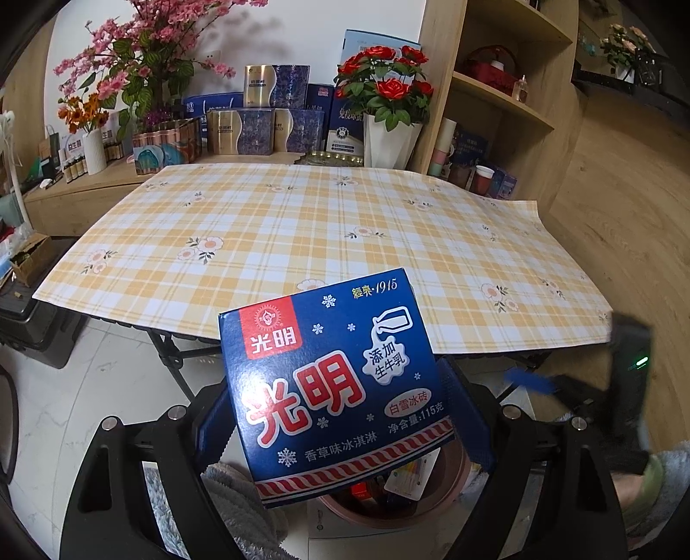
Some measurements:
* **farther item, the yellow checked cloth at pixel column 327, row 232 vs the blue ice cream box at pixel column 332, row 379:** the yellow checked cloth
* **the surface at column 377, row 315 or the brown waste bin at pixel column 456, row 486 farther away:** the brown waste bin at pixel column 456, row 486
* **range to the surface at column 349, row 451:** 0.081 meters
